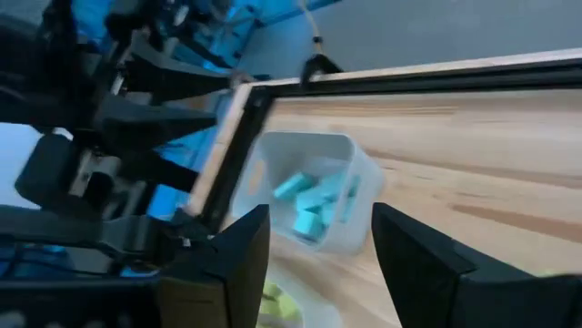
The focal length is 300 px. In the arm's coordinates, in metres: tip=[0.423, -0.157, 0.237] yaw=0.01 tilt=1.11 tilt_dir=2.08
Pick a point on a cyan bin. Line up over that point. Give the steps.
Cyan bin: at (309, 197)
Going straight down, the gripper lands at: (499, 289)
Offset right in the picture ≈ -0.199 m
Offset up in the picture ≈ 0.145 m
Picture right, in the arm's axes = (cos(yaw), sin(yaw)) = (cos(0.01), sin(0.01)) = (1.000, 0.010)
Picture up, in the arm's axes = (-sin(yaw), cos(yaw)) = (-0.010, 1.000)
Move = offset right × picture right + offset up × picture up = -0.199 × (1.000, 0.010) + 0.145 × (-0.010, 1.000) = (-0.200, 0.143) m
Target = tip + move = (0.423, -0.157) + (-0.200, 0.143) = (0.223, -0.014) m
Distance to move = √((-0.200)² + 0.143²) = 0.246 m
Lined up to begin with (within 0.02 m)? 0.246 ≥ 0.02, so no
